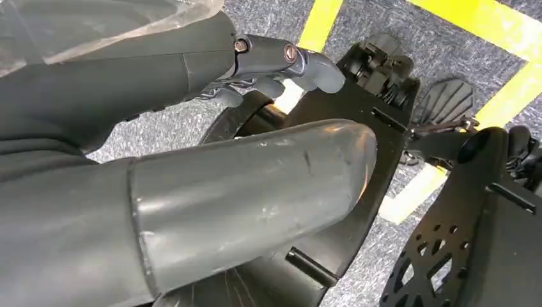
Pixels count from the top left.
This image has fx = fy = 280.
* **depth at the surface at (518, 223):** 9.4 inches
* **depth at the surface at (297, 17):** 29.4 inches
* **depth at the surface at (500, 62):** 25.8 inches
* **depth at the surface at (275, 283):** 7.7 inches
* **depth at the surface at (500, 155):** 11.3 inches
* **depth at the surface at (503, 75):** 26.2 inches
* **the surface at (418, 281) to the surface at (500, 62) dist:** 25.9 inches
